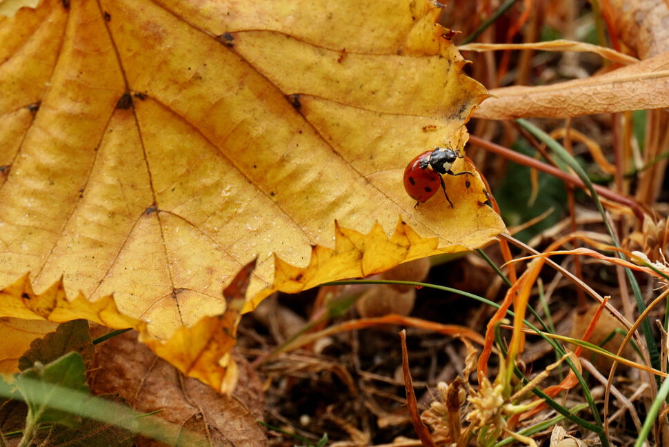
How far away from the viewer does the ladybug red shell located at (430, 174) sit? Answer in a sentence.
It's roughly 0.11 m from the lens.
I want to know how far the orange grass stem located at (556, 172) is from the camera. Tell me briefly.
Somewhere near 0.14 m.
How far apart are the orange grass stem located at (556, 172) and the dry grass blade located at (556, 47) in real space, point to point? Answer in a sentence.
That's roughly 0.02 m.
